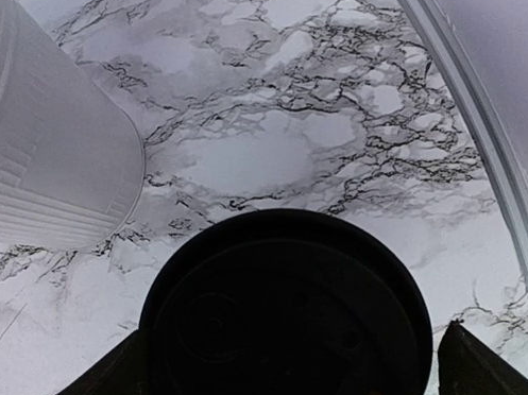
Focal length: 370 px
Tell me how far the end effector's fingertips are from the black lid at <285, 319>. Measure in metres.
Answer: 0.015 m
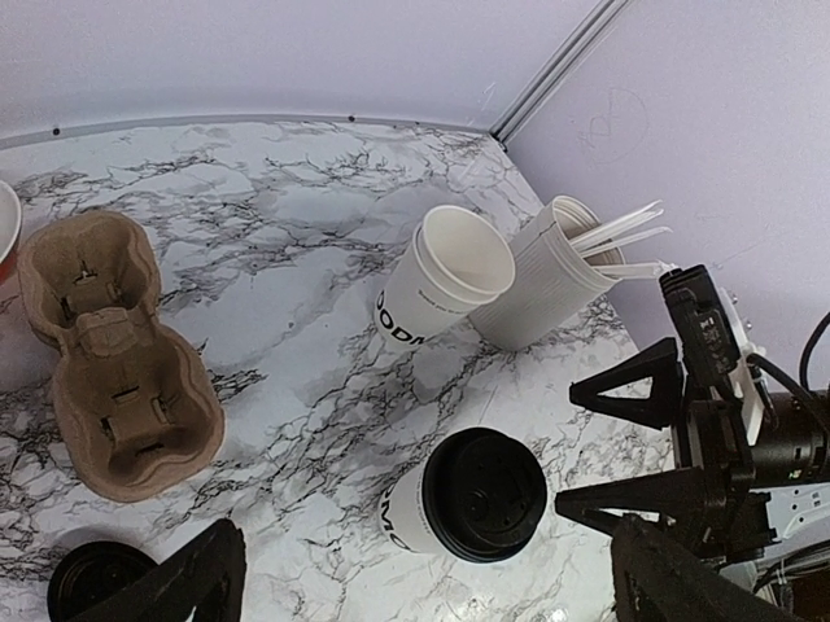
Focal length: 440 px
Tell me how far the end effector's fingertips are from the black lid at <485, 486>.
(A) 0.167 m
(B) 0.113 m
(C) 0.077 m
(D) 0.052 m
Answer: (A) 0.167 m
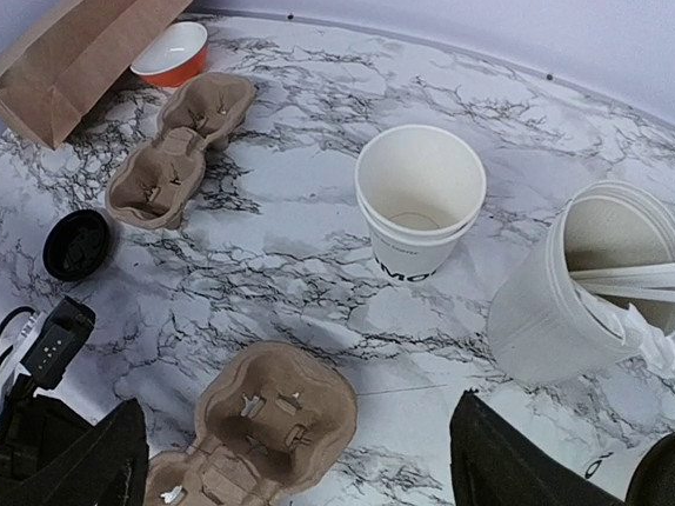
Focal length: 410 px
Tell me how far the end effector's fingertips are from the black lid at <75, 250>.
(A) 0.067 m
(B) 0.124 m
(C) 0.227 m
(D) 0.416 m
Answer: (D) 0.416 m
